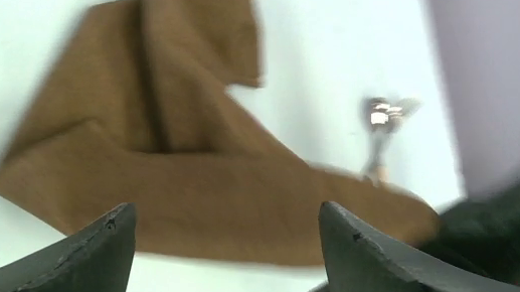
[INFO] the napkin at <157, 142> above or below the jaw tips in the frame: Above.
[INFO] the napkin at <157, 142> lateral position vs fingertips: Left: 56 mm.
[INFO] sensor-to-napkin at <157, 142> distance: 333 mm.
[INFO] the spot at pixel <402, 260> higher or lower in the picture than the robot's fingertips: Lower.
